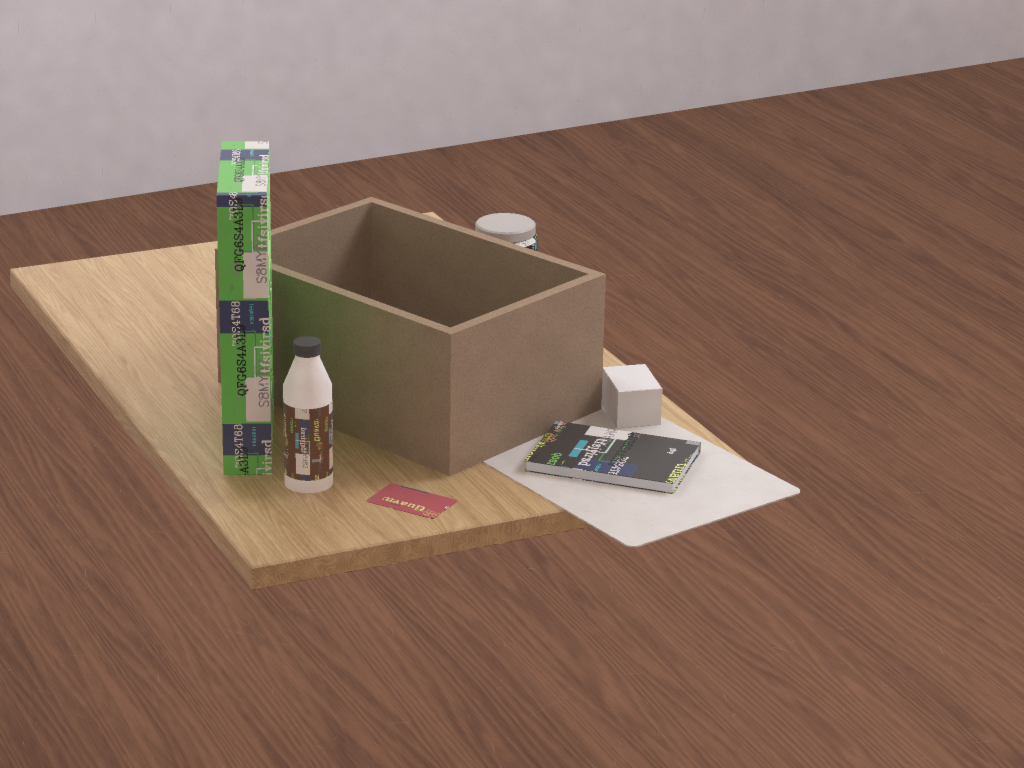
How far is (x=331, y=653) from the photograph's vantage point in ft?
13.860

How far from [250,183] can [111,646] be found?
1428mm

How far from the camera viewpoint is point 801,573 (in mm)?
4500

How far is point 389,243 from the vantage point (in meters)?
3.408

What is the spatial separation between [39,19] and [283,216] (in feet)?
2.187

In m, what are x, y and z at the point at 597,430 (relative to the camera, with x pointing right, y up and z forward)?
(0.098, -0.053, 3.172)

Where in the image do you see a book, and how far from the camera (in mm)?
(613, 457), 3105 mm

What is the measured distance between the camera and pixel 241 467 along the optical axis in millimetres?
3076

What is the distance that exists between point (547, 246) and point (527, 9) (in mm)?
826

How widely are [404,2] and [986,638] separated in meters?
2.561

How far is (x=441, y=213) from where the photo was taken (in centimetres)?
606.9

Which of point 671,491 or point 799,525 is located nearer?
point 671,491

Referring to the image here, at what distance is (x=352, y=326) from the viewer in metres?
3.122

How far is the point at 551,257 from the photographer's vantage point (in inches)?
127.62

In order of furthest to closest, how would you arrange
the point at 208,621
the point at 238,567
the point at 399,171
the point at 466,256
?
the point at 399,171 > the point at 208,621 > the point at 466,256 > the point at 238,567

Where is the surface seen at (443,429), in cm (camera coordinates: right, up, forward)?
(-7.6, -5.0, 306.8)

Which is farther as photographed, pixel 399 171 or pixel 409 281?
pixel 399 171

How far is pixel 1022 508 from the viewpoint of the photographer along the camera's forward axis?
474.1cm

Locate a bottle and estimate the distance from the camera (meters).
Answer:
(307, 420), 3.006 meters
